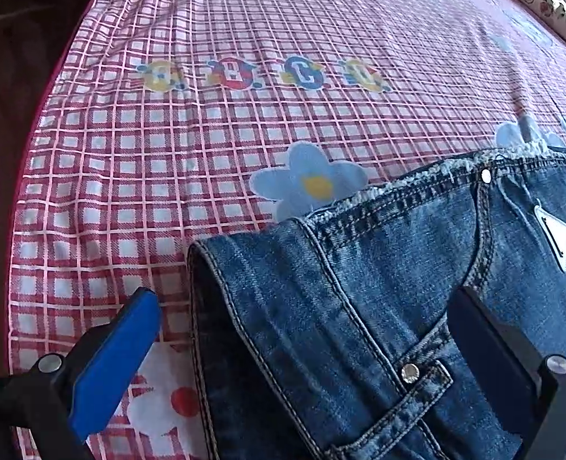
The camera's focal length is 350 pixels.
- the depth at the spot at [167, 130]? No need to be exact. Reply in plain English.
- Depth: 16 cm.
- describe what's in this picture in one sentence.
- a blue denim garment lies on a red and white checked cloth with flower prints, with two gripper fingers reaching in from the bottom corners.
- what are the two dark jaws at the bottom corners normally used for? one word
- gripping
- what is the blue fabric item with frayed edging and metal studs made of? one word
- denim
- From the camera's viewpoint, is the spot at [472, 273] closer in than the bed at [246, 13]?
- Yep.
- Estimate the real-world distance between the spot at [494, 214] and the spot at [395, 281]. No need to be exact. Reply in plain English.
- Roughly 8 cm in a straight line.
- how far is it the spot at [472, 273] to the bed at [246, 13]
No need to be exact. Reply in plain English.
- ~24 cm
